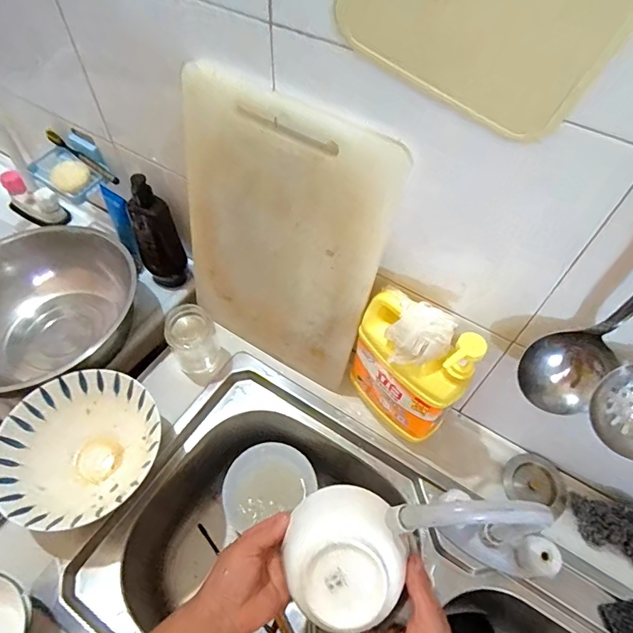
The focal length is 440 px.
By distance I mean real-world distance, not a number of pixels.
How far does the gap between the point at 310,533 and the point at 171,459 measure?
279 millimetres

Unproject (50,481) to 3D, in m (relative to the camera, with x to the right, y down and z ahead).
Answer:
(-0.347, 0.215, 0.573)

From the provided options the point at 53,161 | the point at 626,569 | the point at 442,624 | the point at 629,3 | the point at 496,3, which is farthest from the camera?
the point at 53,161

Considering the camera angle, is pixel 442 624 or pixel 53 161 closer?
pixel 442 624

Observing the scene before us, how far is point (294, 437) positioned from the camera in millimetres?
700

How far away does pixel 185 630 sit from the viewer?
0.38 metres

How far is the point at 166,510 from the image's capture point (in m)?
0.66

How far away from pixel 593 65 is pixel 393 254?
270 mm

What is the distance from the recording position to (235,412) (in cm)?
68.0

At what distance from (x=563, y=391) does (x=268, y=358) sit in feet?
1.44

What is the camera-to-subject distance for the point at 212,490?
2.407 ft

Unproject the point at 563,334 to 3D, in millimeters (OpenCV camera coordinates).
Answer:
(245, 18, 435)

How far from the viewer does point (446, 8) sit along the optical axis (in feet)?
0.99

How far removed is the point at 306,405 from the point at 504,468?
0.982 feet

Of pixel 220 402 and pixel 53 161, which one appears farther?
pixel 53 161

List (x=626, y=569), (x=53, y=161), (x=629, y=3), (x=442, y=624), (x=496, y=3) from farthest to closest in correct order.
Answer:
(x=53, y=161) > (x=626, y=569) > (x=442, y=624) > (x=496, y=3) > (x=629, y=3)

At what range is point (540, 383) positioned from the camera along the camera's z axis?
44.8cm

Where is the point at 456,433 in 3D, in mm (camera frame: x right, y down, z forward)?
(211, 176, 659)

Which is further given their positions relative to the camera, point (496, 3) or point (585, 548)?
point (585, 548)

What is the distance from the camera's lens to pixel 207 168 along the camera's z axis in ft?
1.75

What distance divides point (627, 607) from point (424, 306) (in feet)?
1.46

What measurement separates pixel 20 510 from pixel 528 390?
1.946 feet

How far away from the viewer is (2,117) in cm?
93.7
